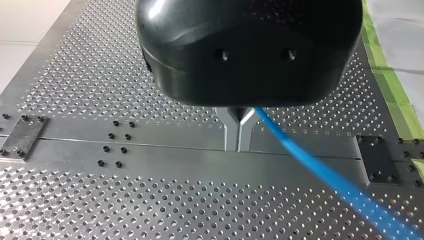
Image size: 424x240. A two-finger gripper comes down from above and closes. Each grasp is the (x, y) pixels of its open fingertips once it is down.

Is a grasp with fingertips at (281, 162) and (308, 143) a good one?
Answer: Yes

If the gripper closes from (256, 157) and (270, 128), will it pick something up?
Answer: No

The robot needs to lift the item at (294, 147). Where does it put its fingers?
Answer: [[294, 167], [317, 152]]

